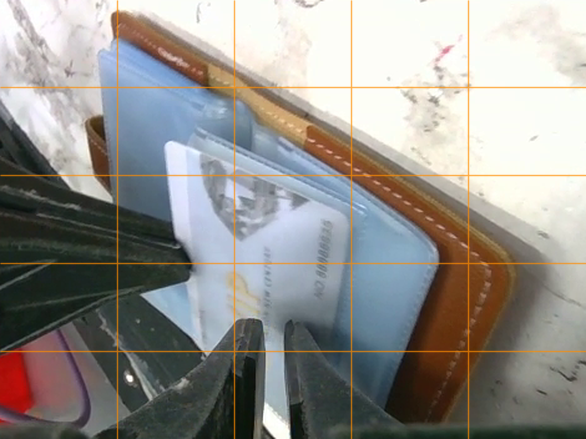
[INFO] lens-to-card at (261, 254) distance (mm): 143
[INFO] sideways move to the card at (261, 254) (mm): 3 left
